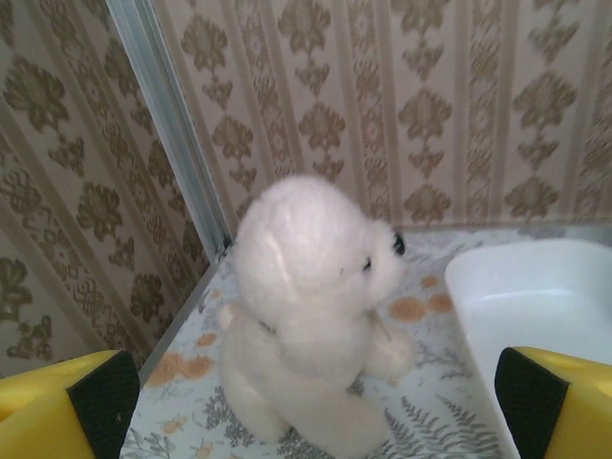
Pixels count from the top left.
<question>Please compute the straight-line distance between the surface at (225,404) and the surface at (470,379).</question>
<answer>23 cm</answer>
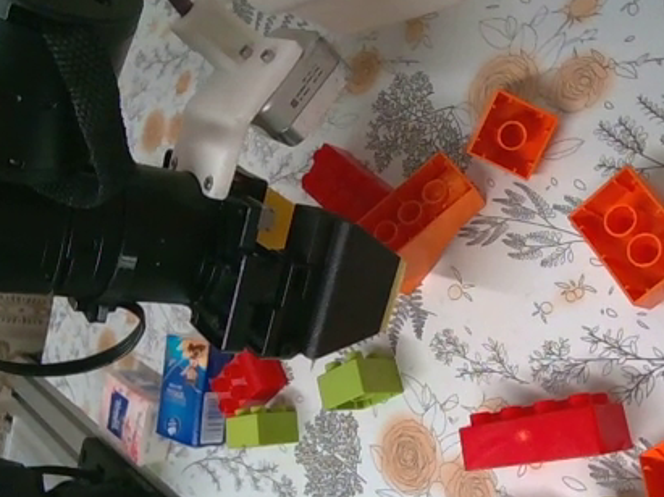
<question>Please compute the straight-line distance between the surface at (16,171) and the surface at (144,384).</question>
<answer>34 cm</answer>
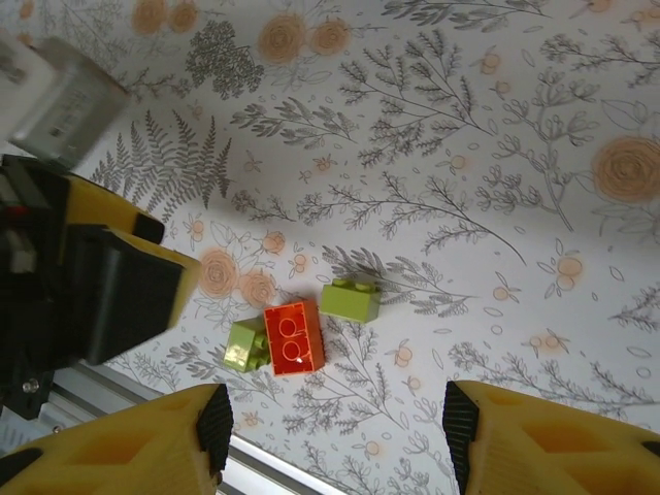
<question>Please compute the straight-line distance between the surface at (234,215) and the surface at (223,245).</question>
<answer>3 cm</answer>
